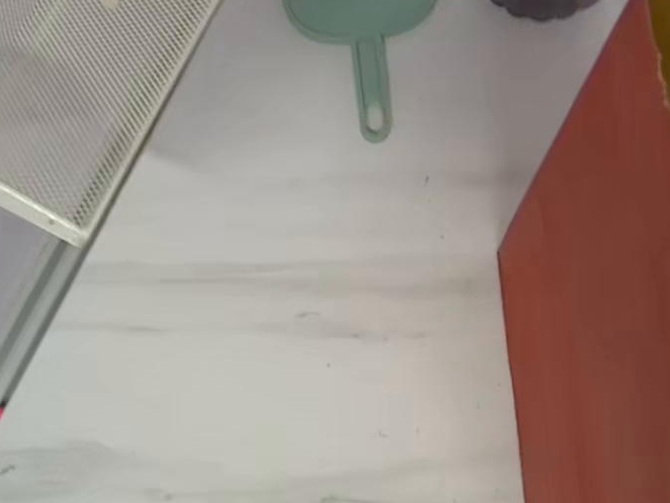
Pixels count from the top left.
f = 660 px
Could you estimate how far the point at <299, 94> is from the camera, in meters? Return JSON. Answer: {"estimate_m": 0.50}
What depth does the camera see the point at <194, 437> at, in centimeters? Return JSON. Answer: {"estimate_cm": 43}
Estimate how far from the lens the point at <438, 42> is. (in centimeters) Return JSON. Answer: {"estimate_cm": 50}
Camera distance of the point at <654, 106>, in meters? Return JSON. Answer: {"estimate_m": 0.19}
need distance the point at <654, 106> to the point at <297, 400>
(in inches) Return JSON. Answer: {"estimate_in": 12}
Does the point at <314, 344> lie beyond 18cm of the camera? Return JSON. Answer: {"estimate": true}
